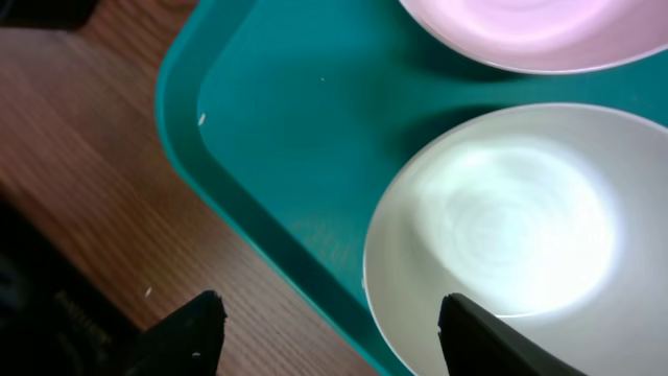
**The teal tray seen at (320, 88) stays put; if you carried the pale pink bowl seen at (537, 37) there, would you move it right or left across the image?**
Left

**Is advancing the gripper 0.066 metres enough to take its fingertips past the teal tray seen at (320, 88)? Return a boolean.**
False

**Would the fingertips end up short of the pale pink bowl seen at (537, 37) if the gripper moved forward exactly 0.15 metres? Return a boolean.**
False

